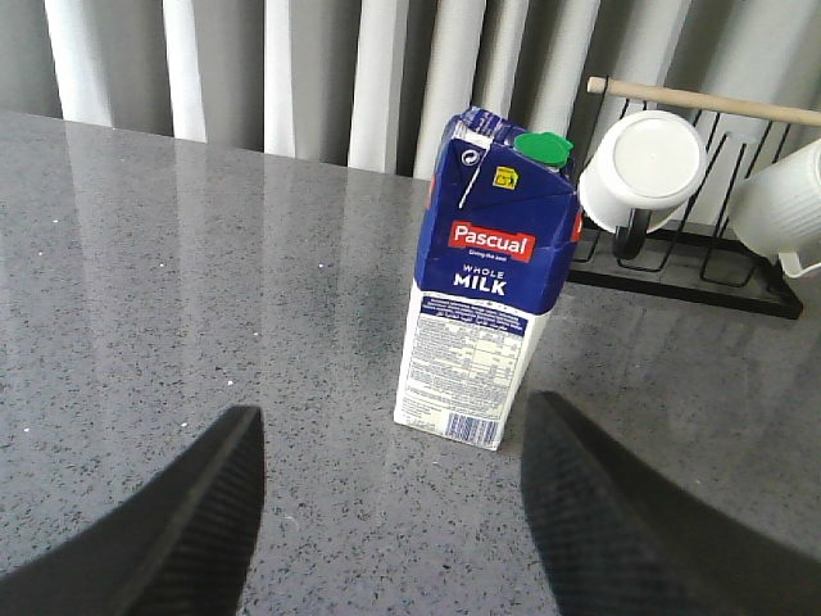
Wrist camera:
Which is at a greater distance from the camera, the milk at (503, 223) or the cup at (648, 166)?
(A) the cup (B) the milk
Answer: (A)
Find the true width of the cup at (648, 166).
(A) 115.0 centimeters (B) 25.1 centimeters (C) 53.7 centimeters (D) 11.7 centimeters
Answer: (D)
Let me check the distance from the cup at (648, 166) to the milk at (503, 223).
(A) 24.7 centimeters (B) 11.9 centimeters
Answer: (A)
